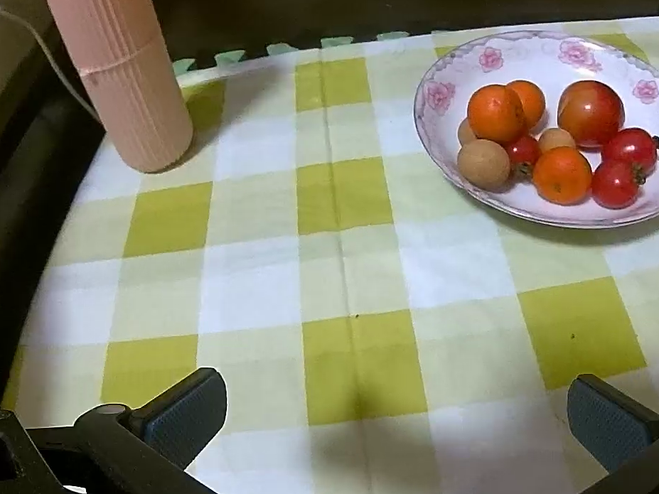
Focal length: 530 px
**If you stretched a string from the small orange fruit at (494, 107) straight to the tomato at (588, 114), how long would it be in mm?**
approx. 66 mm

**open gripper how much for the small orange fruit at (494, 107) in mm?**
approx. 31 mm

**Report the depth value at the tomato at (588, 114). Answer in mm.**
approx. 296 mm

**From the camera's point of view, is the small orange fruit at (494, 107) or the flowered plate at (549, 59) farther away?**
the flowered plate

